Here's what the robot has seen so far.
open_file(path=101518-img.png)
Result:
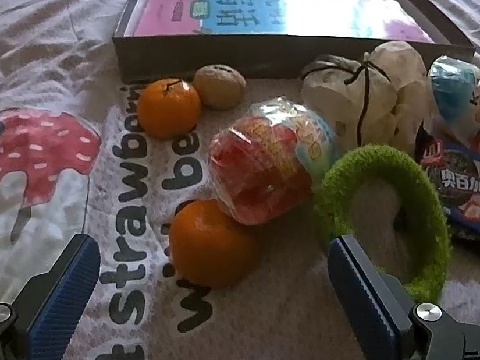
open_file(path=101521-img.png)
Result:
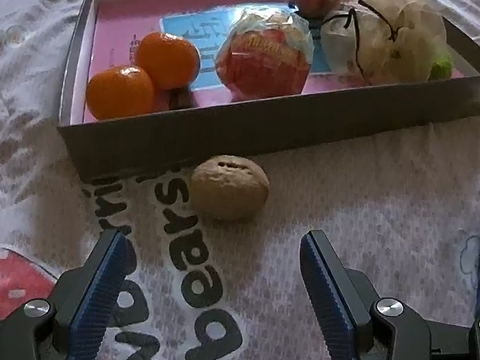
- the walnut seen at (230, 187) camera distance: 15 cm.
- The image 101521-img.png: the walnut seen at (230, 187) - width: 3 cm.
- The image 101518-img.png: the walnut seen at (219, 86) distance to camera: 22 cm.
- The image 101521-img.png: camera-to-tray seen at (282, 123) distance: 18 cm.
